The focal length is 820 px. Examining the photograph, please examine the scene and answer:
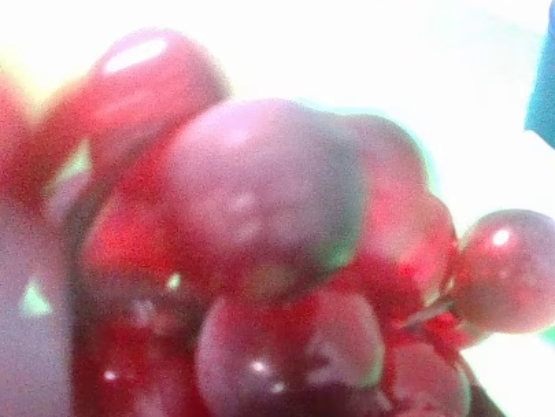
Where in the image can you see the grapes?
(273, 301)

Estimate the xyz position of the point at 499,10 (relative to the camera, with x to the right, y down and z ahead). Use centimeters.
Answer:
(12.7, -11.3, 47.1)

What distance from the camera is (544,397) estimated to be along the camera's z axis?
1.065 feet

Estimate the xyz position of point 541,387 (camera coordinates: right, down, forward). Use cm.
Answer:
(10.6, 7.2, 32.8)

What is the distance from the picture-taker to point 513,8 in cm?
46.3

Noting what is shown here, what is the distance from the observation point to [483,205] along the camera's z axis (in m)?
0.39

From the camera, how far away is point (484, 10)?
1.568 feet

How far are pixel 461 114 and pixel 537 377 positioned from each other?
0.508ft

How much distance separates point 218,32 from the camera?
489 mm

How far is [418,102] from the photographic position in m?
0.44

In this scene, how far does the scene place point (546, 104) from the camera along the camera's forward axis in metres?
0.26

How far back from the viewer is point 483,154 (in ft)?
1.35

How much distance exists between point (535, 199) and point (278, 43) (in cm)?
22.7
